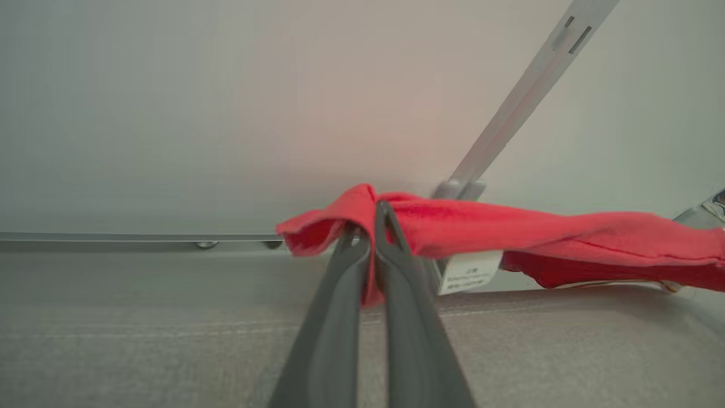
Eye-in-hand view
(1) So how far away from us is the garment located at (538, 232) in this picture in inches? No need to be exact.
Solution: 7 inches
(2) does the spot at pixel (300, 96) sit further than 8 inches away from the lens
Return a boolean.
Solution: true
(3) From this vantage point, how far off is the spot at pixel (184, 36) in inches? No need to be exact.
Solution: 9 inches
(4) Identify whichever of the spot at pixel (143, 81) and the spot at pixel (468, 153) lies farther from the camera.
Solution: the spot at pixel (468, 153)
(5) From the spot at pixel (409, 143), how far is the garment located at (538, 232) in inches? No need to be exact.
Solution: 9 inches
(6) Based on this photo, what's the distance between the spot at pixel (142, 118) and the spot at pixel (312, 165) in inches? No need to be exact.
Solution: 7 inches
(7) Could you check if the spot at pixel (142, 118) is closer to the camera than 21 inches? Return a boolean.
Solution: true
